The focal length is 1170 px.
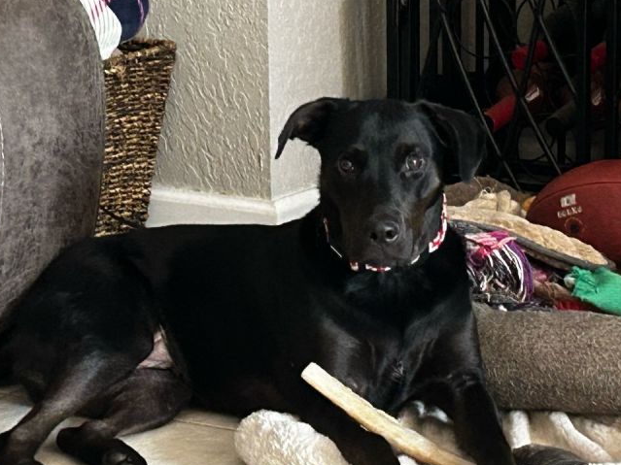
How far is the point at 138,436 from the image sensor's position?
228 centimetres

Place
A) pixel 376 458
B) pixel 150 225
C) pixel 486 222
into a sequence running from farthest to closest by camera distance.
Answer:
pixel 150 225, pixel 486 222, pixel 376 458

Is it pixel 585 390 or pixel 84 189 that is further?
pixel 84 189

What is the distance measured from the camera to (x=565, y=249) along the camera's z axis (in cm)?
281

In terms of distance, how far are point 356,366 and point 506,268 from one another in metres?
0.65

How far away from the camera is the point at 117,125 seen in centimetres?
333

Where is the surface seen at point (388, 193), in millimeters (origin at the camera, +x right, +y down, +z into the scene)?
(136, -68, 2052)

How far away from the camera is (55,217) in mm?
2548

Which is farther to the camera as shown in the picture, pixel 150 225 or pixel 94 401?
pixel 150 225

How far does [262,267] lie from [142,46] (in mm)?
1267

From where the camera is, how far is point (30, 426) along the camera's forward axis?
2.12 m

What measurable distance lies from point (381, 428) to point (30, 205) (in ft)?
3.10

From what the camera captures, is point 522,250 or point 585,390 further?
point 522,250

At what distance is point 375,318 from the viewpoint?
2161 millimetres

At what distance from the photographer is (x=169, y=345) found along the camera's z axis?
2.43 meters

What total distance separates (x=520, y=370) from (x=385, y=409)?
29 centimetres

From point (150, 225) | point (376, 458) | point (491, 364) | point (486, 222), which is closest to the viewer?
point (376, 458)

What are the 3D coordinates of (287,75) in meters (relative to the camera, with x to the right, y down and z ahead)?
(-0.07, -0.44, 3.30)

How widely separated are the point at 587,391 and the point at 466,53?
1.85m

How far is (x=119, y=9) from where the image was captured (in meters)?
3.18

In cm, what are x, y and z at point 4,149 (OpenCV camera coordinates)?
(-62, -17, 238)

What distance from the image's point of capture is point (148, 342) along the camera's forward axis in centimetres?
236

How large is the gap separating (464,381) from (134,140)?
1568 millimetres
